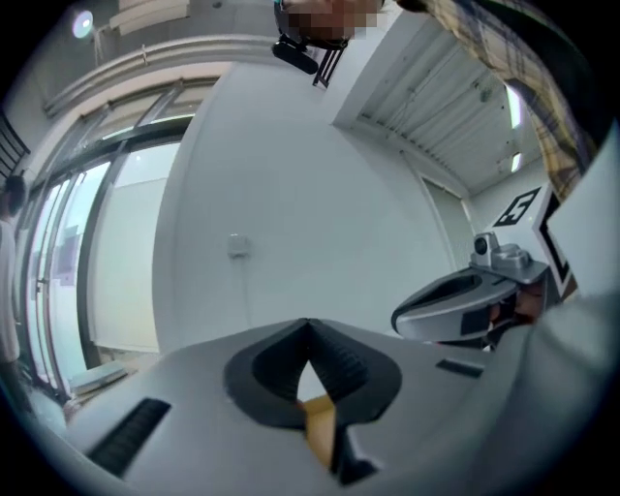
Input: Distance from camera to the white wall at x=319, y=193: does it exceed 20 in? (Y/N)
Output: Y
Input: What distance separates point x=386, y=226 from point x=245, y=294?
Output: Approx. 40.2 in
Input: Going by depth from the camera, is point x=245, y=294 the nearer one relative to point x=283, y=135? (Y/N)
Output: Y
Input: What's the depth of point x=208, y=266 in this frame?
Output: Approx. 21.3 in
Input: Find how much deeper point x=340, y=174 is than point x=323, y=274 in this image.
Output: Approx. 12.2 in
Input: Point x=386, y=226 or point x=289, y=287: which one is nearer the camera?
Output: Point x=289, y=287
